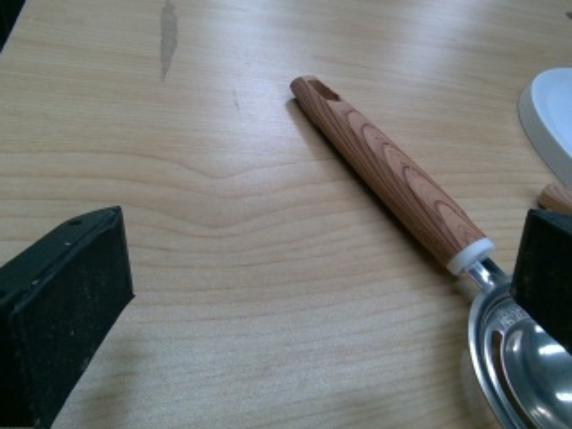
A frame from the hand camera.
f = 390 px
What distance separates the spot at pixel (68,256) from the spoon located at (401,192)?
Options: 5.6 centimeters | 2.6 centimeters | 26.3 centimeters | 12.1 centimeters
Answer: 12.1 centimeters
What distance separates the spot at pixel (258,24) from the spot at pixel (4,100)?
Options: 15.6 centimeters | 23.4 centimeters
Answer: 15.6 centimeters
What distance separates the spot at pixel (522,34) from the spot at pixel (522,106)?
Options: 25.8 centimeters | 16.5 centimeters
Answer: 16.5 centimeters
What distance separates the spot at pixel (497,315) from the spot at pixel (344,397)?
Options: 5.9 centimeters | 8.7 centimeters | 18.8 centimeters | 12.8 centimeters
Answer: 5.9 centimeters
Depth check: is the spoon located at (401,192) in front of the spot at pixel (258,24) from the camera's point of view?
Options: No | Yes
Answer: Yes
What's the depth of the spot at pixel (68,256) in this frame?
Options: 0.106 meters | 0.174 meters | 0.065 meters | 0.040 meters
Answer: 0.065 meters
